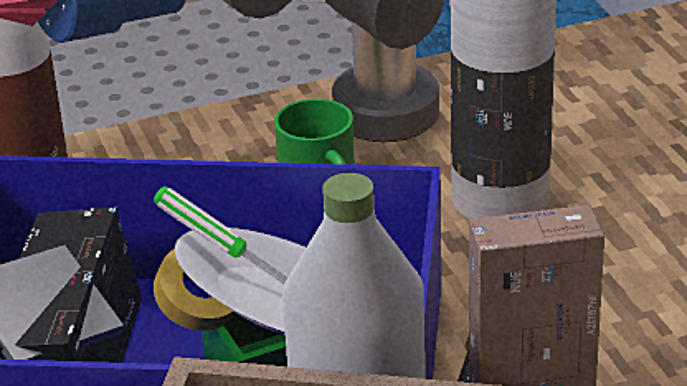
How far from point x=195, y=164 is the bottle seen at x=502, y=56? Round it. Somewhere around 0.3 m.
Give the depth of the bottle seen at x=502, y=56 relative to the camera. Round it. Roughly 1.5 m from the viewpoint.
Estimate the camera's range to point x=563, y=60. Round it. Depth: 1.8 m.
